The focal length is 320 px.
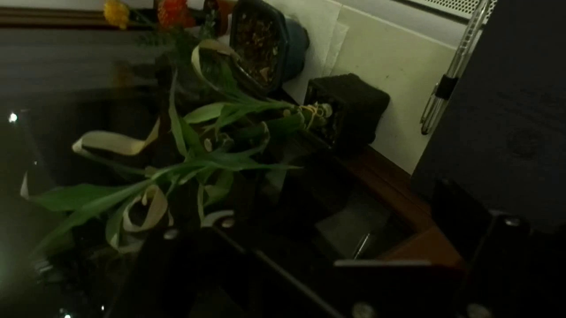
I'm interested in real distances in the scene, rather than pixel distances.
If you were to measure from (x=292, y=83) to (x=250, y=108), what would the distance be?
19.5 centimetres

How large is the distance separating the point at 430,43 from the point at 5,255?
43.0 centimetres

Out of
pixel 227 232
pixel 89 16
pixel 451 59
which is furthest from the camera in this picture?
pixel 89 16

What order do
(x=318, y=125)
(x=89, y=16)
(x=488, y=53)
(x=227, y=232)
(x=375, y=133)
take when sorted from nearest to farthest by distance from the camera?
(x=227, y=232) → (x=488, y=53) → (x=318, y=125) → (x=375, y=133) → (x=89, y=16)

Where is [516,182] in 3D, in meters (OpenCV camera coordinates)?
(0.195, 0.019, 0.274)

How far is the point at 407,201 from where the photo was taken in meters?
0.34

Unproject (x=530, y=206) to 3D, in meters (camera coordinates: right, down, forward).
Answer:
(0.204, 0.039, 0.270)

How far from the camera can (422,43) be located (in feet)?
1.05

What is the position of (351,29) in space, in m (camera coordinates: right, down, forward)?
(0.078, -0.154, 0.383)

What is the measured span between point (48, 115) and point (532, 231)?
0.51 m

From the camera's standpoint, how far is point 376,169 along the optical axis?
1.249 ft

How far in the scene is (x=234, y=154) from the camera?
28.4 centimetres

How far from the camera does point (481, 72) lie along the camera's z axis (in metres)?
0.27

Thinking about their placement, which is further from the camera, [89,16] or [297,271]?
[89,16]

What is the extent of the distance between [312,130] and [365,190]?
0.304ft

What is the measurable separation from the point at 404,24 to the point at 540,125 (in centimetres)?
15.7

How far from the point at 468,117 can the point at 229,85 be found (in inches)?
8.61

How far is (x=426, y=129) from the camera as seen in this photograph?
327 mm

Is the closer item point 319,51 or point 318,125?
point 318,125

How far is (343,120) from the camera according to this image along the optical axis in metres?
0.34

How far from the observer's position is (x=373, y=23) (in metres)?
0.36

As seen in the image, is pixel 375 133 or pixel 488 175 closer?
pixel 488 175

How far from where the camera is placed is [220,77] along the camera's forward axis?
0.30 m
